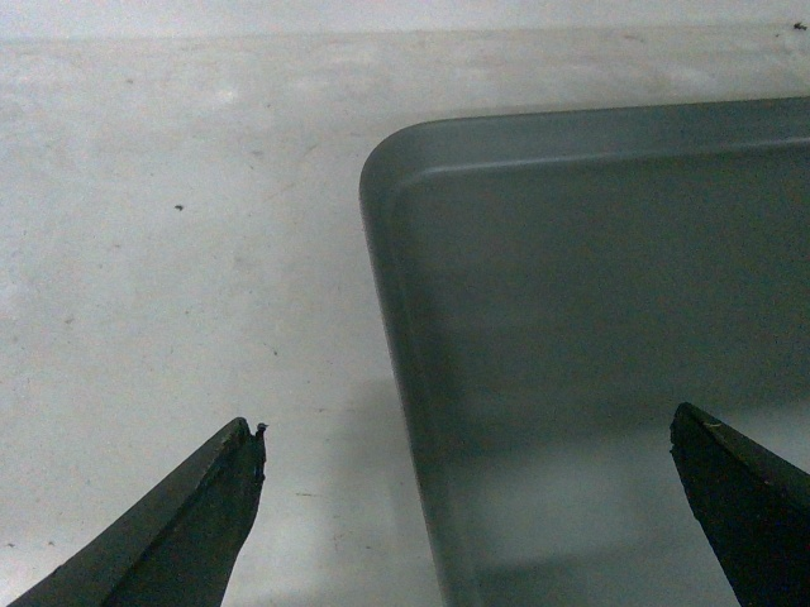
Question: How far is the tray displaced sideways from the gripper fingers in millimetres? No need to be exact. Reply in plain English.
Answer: The side-to-side move that centers the gripper on the tray is 26 mm right.

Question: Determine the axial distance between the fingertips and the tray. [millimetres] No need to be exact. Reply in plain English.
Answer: The gripper's remaining advance to be level with the tray is 75 mm.

